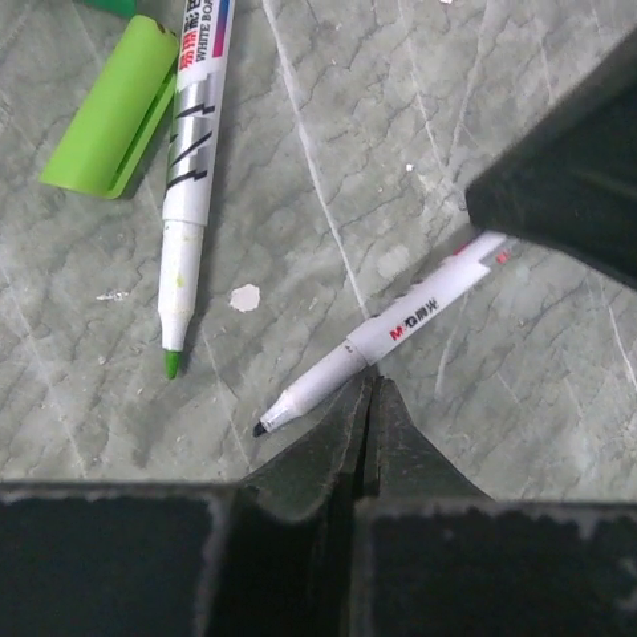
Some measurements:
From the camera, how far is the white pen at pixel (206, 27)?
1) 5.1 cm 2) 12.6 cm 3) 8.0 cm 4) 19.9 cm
2

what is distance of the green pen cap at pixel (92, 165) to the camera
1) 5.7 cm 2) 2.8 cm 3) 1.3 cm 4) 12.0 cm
4

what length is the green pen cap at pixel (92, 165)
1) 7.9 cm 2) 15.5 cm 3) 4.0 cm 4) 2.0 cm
3

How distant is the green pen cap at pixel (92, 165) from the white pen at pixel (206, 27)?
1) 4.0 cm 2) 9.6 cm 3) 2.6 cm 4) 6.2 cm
1

